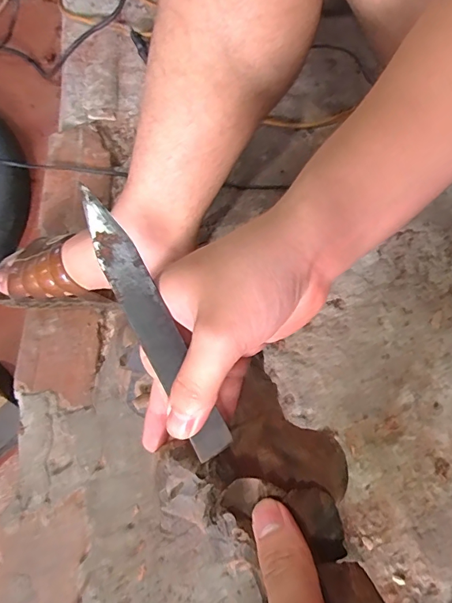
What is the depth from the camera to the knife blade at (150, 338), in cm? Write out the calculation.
Edge pixels: (82, 185), (219, 454)
True size across the line of sight: about 15.2 cm
Apparent size = sqrt((219 - 82)^2 + (454 - 185)^2) = 302 px
Focal length: about 410 px
Depth = focal length * true size / apparent size = 410 * 15.2 / 302 = 20.6 cm
